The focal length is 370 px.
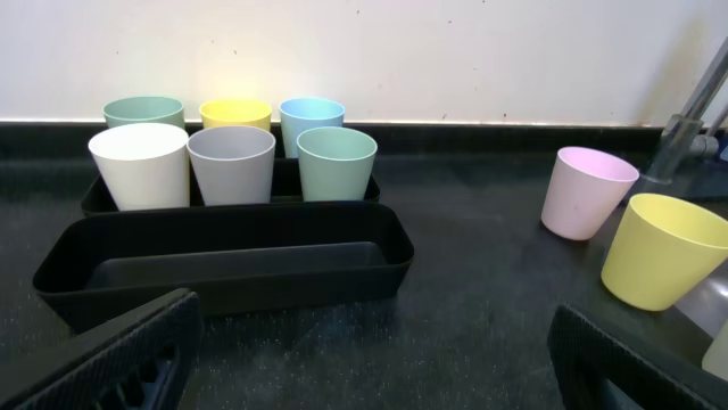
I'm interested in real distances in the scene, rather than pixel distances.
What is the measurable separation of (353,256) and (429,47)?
30.8 cm

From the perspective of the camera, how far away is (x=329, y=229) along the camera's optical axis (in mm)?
346

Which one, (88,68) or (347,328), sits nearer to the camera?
(347,328)

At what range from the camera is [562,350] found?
9.1cm

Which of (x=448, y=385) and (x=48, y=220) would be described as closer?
(x=448, y=385)

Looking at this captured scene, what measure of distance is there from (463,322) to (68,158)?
48.6cm

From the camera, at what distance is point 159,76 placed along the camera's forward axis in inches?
17.31

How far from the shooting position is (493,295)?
31.9 cm

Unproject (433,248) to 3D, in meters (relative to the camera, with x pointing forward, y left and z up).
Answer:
(0.367, -0.078, -0.043)

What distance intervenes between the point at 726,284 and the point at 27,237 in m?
0.67

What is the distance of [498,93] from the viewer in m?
0.54

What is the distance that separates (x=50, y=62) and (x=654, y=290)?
647 mm

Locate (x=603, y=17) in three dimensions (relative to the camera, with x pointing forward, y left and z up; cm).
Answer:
(50.9, -34.5, 26.2)

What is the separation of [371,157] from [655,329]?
278 millimetres

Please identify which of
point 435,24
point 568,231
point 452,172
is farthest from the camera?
point 452,172

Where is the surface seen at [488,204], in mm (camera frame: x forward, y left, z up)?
(453, -163, 2)

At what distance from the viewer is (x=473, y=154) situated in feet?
1.87

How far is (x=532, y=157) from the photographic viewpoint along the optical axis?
586 mm

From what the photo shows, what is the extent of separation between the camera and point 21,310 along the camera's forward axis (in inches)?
10.40

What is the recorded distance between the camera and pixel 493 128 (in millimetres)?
551

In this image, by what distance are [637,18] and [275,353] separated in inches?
25.34

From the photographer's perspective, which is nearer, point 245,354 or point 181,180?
point 245,354

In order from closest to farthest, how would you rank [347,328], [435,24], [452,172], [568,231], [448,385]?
1. [448,385]
2. [347,328]
3. [568,231]
4. [435,24]
5. [452,172]
